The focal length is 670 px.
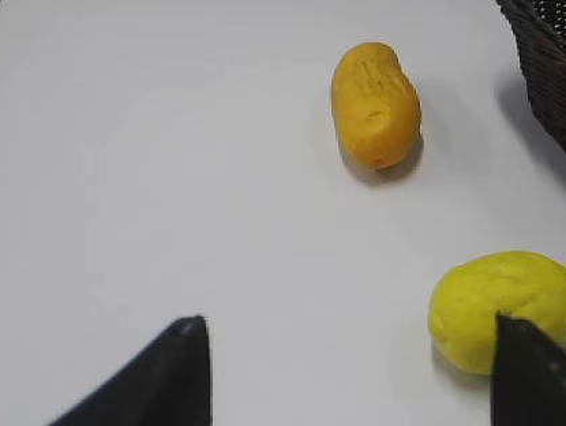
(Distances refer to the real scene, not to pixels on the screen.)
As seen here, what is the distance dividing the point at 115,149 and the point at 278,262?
6.63 inches

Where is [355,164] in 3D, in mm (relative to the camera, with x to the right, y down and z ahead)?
(50, -33, 459)

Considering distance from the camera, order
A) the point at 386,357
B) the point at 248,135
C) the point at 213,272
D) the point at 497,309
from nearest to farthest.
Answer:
1. the point at 497,309
2. the point at 386,357
3. the point at 213,272
4. the point at 248,135

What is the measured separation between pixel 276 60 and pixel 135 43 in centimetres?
13.0

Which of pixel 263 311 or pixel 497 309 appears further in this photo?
pixel 263 311

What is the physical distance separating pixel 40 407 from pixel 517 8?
0.360 metres

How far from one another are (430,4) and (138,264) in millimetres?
339

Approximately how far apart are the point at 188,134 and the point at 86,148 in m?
0.076

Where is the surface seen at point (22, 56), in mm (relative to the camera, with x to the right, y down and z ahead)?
(-224, -136, 599)

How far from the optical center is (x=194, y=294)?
0.410 metres

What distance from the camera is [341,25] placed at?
0.570 metres

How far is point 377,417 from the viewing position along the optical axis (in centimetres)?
34.4

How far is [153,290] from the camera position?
16.41 inches

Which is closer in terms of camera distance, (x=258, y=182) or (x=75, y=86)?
(x=258, y=182)

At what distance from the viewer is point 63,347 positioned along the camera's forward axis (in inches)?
15.77

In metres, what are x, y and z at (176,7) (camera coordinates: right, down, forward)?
(-0.097, -0.188, 0.619)

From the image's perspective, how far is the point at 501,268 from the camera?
0.324 metres

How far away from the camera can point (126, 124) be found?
1.705 ft

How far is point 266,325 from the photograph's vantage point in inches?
15.27

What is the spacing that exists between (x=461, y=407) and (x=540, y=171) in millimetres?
176

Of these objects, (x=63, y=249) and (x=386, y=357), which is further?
(x=63, y=249)

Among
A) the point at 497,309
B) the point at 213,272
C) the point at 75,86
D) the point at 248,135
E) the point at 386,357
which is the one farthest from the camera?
the point at 75,86

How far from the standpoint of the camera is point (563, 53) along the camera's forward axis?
0.371 meters
